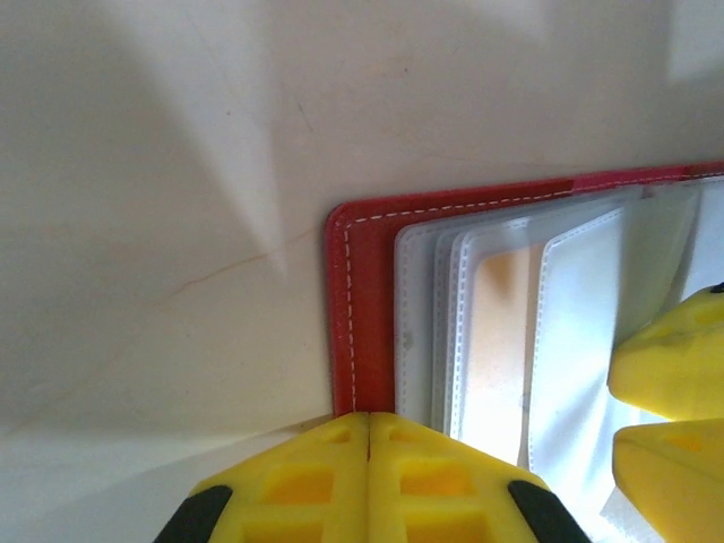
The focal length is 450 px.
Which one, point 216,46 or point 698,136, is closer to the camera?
point 216,46

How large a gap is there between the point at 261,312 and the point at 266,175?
0.024 metres

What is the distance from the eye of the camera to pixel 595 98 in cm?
10.0

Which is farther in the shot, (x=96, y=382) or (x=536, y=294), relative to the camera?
(x=536, y=294)

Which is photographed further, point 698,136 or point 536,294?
point 698,136

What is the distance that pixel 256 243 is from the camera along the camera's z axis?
0.075 meters

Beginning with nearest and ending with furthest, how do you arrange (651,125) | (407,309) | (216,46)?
(216,46), (407,309), (651,125)

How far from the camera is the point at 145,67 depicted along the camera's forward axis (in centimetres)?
6.1

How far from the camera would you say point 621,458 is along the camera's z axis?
3.68 inches

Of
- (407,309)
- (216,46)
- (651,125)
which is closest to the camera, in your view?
(216,46)

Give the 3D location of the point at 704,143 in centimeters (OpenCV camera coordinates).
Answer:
(9.6, -3.6, 12.4)

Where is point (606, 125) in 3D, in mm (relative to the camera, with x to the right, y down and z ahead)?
(58, -35, 104)

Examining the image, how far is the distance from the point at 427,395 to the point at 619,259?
0.061 m

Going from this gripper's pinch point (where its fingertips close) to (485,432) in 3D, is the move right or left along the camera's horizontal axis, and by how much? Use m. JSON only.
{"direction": "right", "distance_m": 0.028}

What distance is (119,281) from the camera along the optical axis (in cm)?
6.7

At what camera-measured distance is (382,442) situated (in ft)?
0.252

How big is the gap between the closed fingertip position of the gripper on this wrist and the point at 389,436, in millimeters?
15

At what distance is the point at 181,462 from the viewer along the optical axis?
0.080m

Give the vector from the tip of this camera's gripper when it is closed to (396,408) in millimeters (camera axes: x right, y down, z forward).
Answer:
(6, -5, 2)

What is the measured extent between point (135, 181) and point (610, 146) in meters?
0.104

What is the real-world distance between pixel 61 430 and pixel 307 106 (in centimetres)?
6.5

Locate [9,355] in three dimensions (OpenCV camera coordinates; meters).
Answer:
(-0.051, 0.012, 0.063)

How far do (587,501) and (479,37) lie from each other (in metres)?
0.141

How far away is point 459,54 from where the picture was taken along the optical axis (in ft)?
0.268

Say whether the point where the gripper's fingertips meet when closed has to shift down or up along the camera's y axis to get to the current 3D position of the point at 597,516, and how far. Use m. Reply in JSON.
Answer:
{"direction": "down", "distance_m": 0.048}

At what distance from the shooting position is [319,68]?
0.071 meters

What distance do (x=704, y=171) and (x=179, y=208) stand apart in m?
0.141
